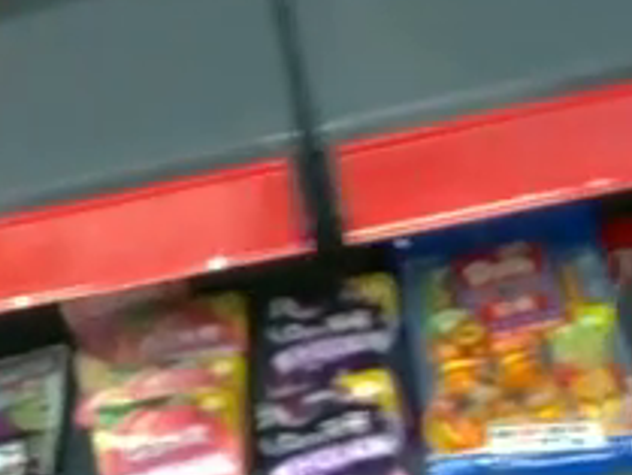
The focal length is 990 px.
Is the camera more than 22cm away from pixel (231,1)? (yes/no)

yes

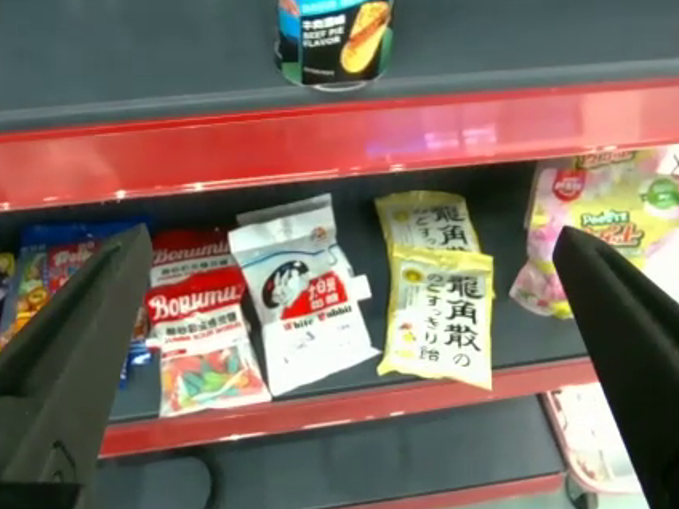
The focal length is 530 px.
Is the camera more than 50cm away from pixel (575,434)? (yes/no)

yes

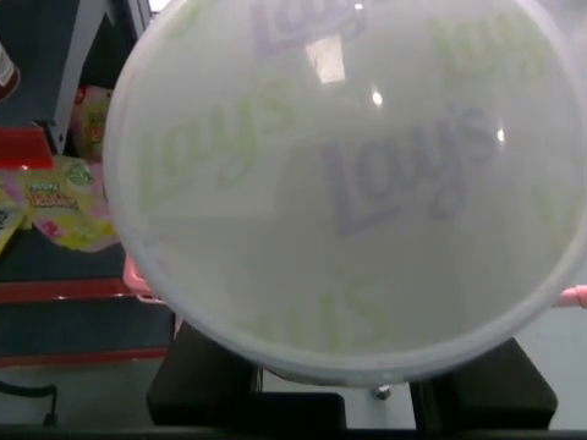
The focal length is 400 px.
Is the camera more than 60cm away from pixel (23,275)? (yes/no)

yes

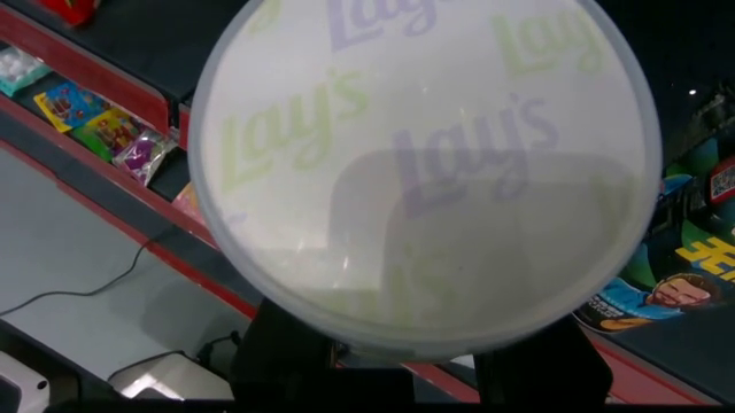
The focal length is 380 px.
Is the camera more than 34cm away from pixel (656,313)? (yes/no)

no

